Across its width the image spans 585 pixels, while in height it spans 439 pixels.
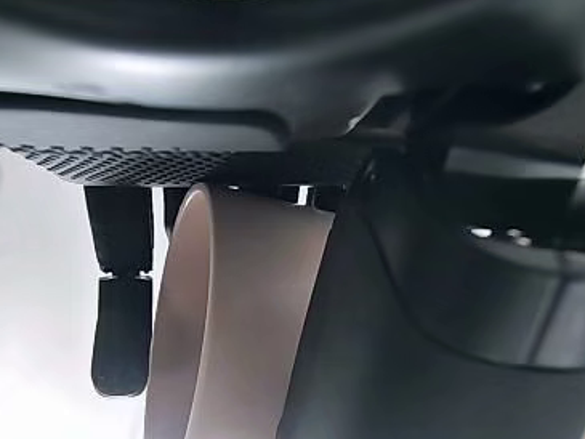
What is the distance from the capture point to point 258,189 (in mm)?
123

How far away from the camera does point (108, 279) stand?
0.147 meters

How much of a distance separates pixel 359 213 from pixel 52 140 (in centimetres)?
4.2

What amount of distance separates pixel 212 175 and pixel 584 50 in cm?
7.4

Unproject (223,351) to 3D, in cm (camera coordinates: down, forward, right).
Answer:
(2.4, 8.5, -1.3)

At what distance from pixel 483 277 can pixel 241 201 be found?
63mm

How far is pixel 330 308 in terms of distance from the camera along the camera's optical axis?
6.7 centimetres

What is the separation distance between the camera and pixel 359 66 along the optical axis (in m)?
0.056

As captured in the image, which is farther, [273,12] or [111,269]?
[111,269]

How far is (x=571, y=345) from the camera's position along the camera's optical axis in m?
0.054

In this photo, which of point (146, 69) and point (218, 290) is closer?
point (146, 69)

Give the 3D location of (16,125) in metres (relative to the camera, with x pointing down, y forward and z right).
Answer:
(-0.012, 0.060, -0.035)

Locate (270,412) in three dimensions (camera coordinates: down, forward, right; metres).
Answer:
(0.036, 0.086, -0.004)

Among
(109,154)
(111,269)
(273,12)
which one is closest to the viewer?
(273,12)

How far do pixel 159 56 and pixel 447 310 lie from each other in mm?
41

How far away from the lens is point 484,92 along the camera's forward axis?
0.061m

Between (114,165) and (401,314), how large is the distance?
0.066 m

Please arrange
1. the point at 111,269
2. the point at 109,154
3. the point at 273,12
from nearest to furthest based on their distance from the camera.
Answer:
the point at 273,12
the point at 109,154
the point at 111,269

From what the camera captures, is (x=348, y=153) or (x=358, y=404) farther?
(x=348, y=153)

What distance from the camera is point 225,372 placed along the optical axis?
85 mm

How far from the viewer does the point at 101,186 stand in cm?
12.7

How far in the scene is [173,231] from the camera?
0.151m
